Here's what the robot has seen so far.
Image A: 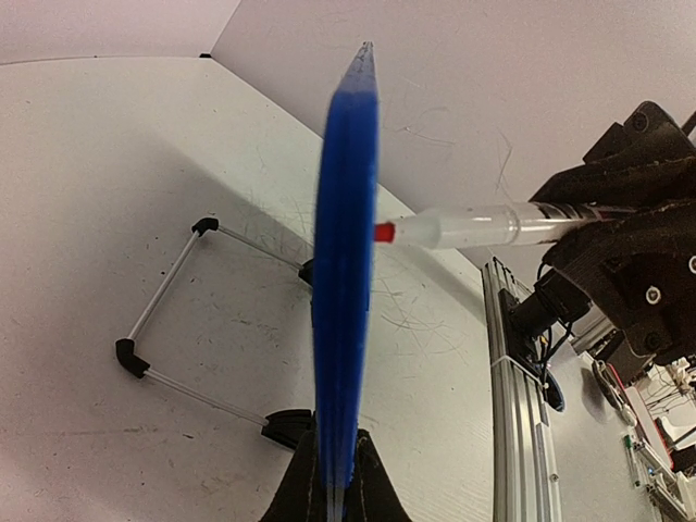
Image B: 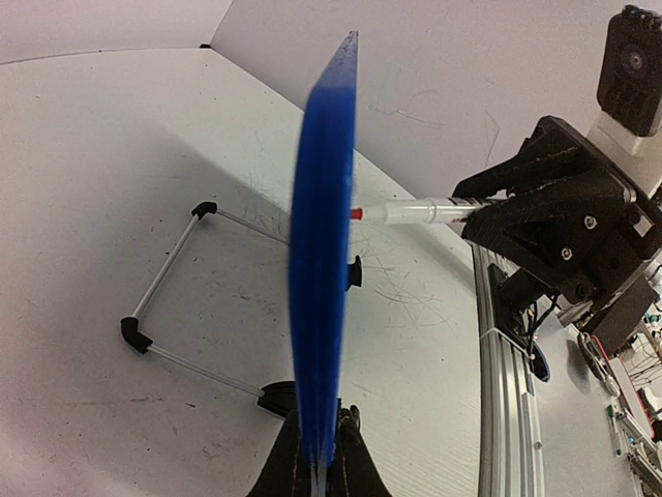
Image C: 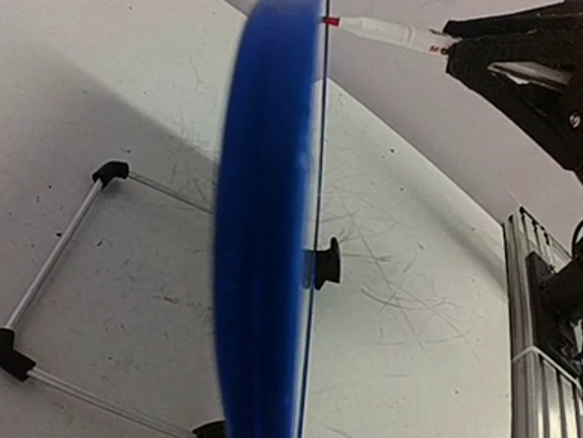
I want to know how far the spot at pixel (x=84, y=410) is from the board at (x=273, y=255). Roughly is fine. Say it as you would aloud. Twenty centimetres
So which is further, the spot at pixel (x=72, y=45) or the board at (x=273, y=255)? The spot at pixel (x=72, y=45)
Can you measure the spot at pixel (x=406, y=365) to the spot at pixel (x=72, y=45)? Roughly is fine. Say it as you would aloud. Thirty-seven centimetres
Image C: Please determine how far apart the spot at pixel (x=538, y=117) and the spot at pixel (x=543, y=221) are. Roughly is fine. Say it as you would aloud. Fifty-five centimetres
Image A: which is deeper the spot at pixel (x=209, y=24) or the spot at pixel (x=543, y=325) The spot at pixel (x=209, y=24)
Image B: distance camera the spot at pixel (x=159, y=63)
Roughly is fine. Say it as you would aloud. Fifty centimetres
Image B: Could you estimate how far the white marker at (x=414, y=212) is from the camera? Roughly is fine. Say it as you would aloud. Thirteen centimetres
